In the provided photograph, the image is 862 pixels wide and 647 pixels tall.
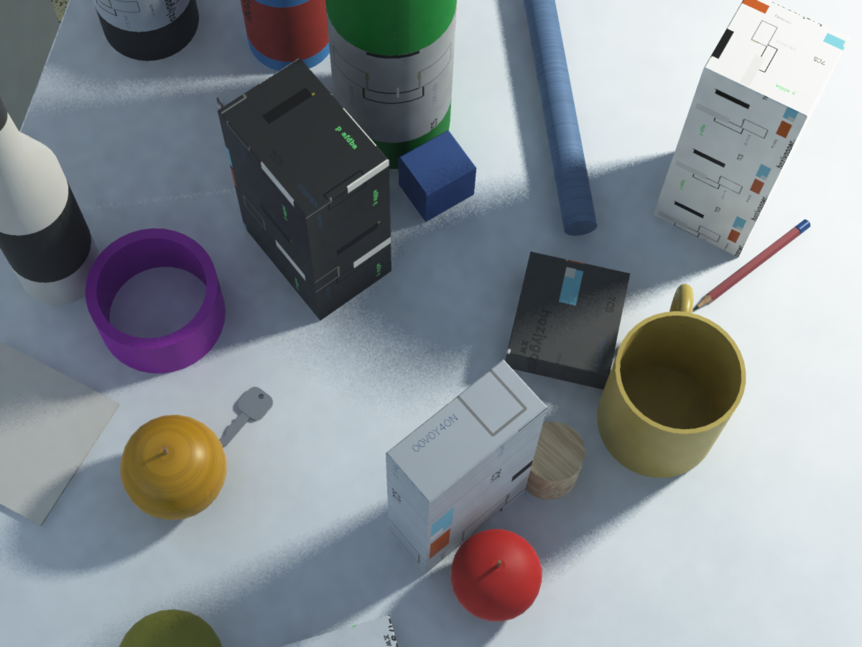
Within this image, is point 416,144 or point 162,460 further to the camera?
point 416,144

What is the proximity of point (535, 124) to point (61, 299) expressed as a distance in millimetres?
379

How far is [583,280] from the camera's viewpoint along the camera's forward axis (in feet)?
3.41

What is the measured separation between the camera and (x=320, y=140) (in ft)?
3.02

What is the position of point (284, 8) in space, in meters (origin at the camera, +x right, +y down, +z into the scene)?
(-0.106, -0.228, 1.056)

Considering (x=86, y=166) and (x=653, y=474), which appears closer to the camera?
(x=653, y=474)

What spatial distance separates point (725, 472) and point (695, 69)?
0.33m

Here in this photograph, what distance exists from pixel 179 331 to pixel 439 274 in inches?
7.73

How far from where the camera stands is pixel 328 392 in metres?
1.03

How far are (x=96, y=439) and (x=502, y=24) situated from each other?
1.484 ft

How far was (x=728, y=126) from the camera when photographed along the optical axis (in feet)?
3.10

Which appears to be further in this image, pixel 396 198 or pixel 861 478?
pixel 396 198

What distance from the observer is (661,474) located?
100.5cm

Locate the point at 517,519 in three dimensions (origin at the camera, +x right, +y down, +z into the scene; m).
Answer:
(0.059, 0.134, 1.001)

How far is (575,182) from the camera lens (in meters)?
1.07

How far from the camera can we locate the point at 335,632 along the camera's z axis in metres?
0.94

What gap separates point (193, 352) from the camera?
102.5cm

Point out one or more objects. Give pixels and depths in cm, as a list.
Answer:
- box (746, 121): 92.9 cm
- key (248, 411): 102.5 cm
